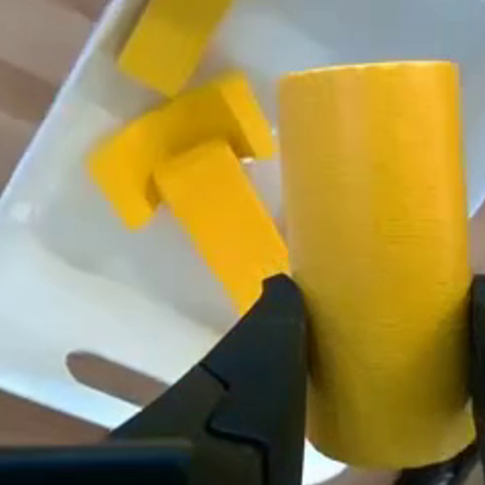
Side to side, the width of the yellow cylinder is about 2.5cm.
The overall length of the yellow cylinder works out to 5.6cm.
